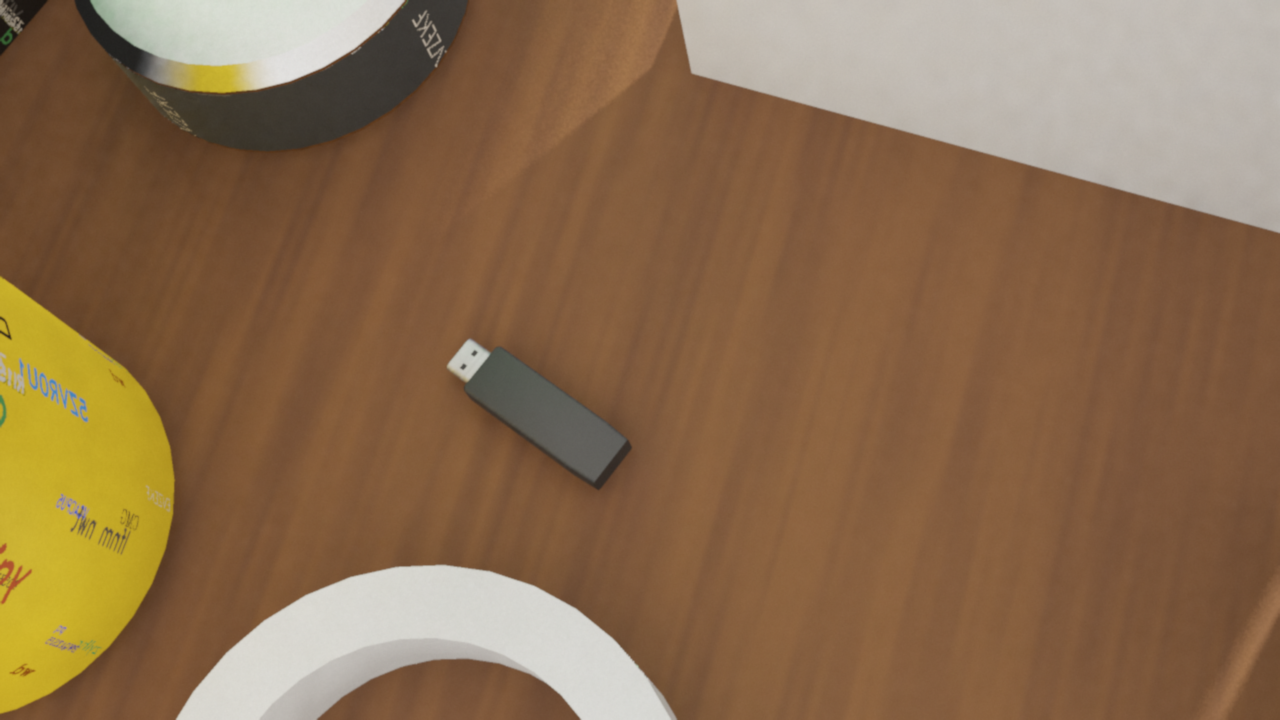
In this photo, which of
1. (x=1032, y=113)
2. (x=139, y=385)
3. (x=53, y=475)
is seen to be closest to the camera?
(x=53, y=475)

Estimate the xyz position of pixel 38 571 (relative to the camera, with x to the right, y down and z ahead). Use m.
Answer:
(-0.107, 0.038, 0.269)

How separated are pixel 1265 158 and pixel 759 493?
11.5cm

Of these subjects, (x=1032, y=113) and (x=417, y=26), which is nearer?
(x=1032, y=113)

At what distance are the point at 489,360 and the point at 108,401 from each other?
0.245 ft

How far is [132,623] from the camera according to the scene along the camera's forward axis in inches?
12.25

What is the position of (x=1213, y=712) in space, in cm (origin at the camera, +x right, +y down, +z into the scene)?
(10.5, 6.4, 27.6)

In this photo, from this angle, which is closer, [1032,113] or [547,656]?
[547,656]

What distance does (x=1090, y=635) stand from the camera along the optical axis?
0.28m

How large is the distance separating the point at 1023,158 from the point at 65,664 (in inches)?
8.61

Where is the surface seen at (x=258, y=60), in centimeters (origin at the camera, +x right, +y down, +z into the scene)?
(-7.9, -6.2, 31.2)

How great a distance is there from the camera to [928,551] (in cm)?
29.4

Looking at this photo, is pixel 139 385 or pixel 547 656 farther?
pixel 139 385

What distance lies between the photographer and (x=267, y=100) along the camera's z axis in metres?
0.32

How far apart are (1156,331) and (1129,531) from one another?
0.137ft

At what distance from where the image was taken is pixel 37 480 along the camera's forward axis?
261mm

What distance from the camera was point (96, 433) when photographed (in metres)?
0.28

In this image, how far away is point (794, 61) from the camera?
12.40 inches

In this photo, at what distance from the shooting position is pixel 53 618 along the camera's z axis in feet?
0.92

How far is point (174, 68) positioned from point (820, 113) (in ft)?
0.45

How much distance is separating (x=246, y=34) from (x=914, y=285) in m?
0.15

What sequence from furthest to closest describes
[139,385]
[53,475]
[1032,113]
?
1. [139,385]
2. [1032,113]
3. [53,475]

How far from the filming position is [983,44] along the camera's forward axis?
0.928ft
